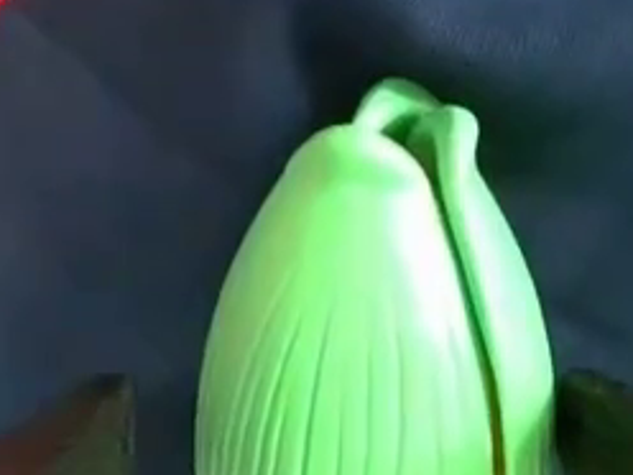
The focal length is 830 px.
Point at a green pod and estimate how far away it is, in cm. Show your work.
Pixel: (376, 443)
Endpoints: (197, 399), (552, 399)
Size in the image = 552 - 197 = 355 px
True size ≈ 4.4 cm
Distance from the camera = focal length · true size / size in the image = 830 · 4.4 / 355 = 10.3 cm
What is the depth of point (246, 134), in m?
0.111
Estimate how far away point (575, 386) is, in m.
0.100
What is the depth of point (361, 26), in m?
0.098
